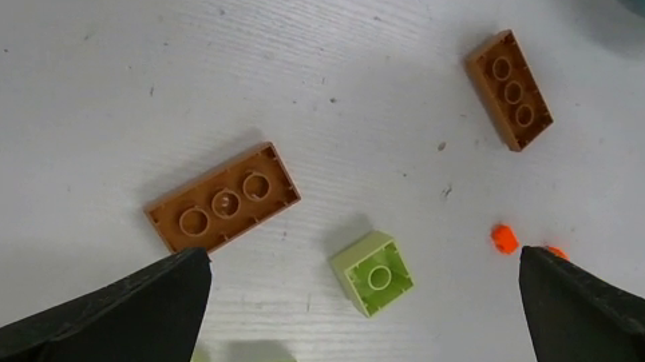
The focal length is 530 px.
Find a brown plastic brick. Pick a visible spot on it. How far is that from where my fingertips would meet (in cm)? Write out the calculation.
Where the fingertips would meet: at (360, 258), depth ~ 14.9 cm
Brown plastic brick: at (248, 190), depth ~ 24.7 cm
Ahead = object depth - fingertip depth = 24.7 - 14.9 = 9.8 cm
Right of the fingertips ~ -5.7 cm
Down from the fingertips ~ -2.1 cm
Total distance = sqrt(ahead**2 + right**2 + down**2) = sqrt(9.8**2 + (-5.7)**2 + (-2.1)**2) = 11.5 cm
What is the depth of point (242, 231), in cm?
24.4
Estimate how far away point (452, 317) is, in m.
0.324
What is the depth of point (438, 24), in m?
0.287
